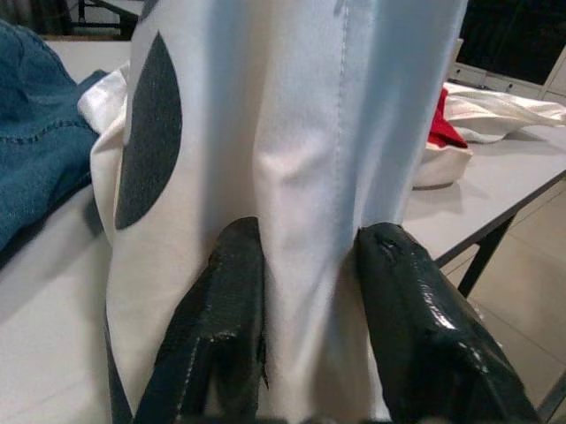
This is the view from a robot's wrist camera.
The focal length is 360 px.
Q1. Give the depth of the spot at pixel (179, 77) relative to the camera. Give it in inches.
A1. 3.5 inches.

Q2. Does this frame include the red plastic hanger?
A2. No.

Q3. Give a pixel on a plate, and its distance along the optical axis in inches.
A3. The camera can't see the plate from here.

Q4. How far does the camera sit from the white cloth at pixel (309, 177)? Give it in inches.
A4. 3.0 inches.

